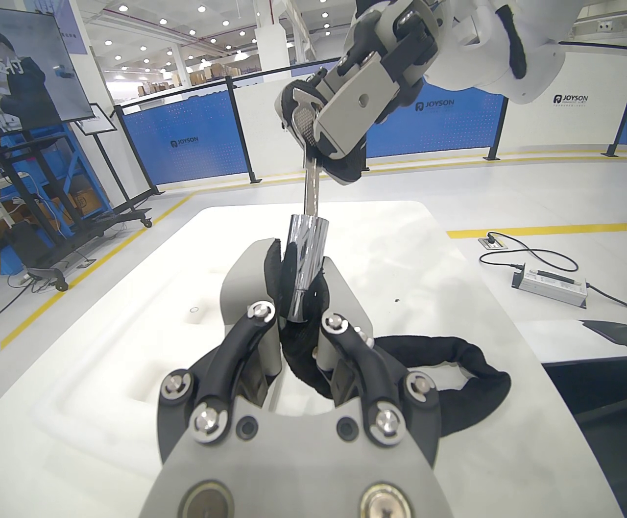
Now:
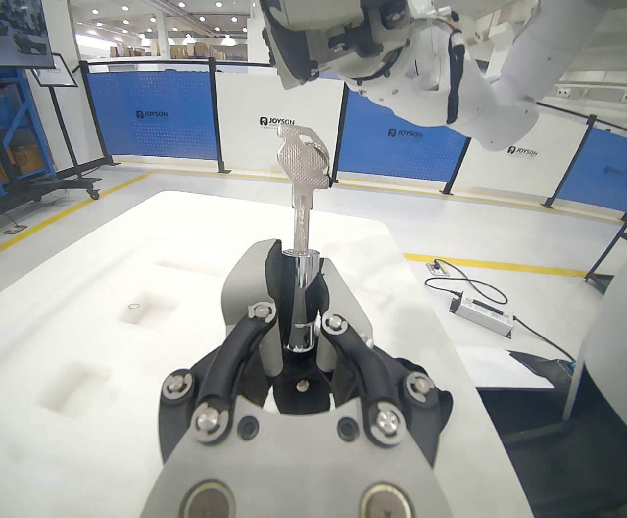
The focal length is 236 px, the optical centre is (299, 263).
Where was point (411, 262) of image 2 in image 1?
[460, 239]
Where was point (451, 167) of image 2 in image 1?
[492, 129]
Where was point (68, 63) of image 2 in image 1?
[104, 110]
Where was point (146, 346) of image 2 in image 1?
[208, 341]
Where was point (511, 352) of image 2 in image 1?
[585, 322]
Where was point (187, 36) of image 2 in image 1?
[202, 61]
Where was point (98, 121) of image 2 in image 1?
[140, 157]
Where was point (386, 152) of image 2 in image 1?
[416, 128]
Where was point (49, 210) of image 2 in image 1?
[112, 242]
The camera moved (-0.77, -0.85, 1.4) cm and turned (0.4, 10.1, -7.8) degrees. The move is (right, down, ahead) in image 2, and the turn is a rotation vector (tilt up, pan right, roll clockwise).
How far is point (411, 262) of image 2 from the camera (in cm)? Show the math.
Match in image 1: (460, 239)
Lens distortion: small
Without the rotation = (460, 239) rotated by (-0.4, -10.1, 7.8) degrees = (407, 260)
Shift in x = 407 − 411 = -4 px, too small to triangulate
Estimated depth ≈ 157.5 cm
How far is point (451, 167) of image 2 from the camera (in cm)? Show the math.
Match in image 1: (492, 129)
Lens distortion: too large to triangulate
Estimated depth ≈ 275.6 cm
